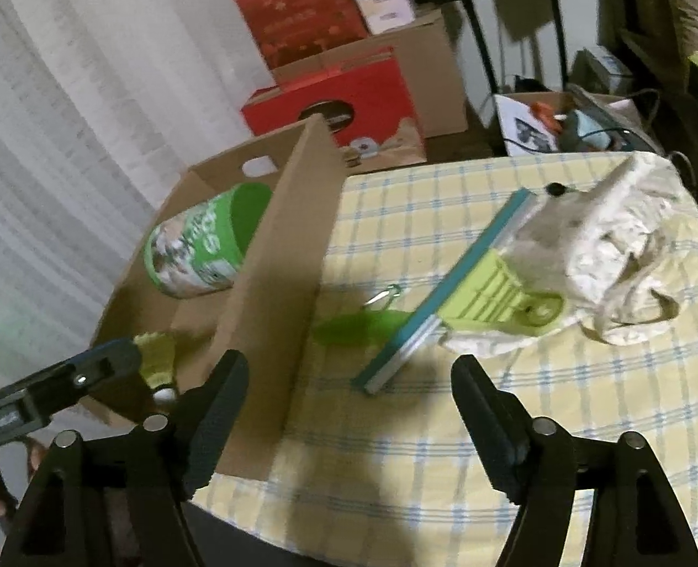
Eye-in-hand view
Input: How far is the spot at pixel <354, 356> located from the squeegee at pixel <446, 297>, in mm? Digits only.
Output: 89
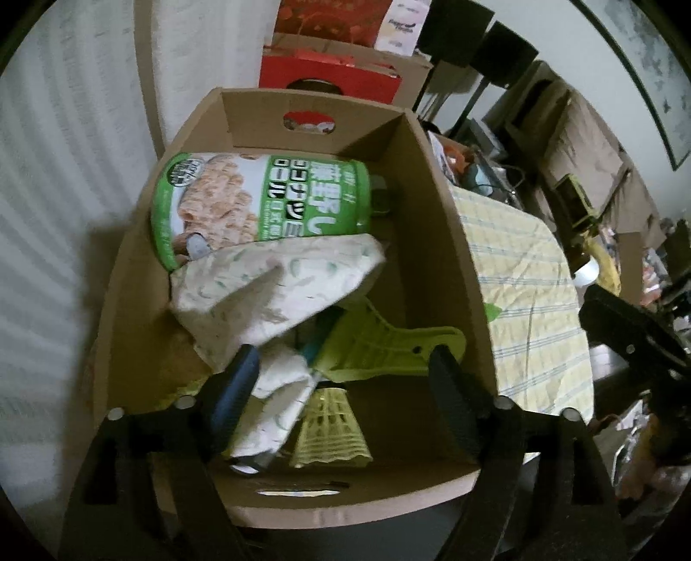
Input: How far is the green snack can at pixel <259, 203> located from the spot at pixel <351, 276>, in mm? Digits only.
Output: 71
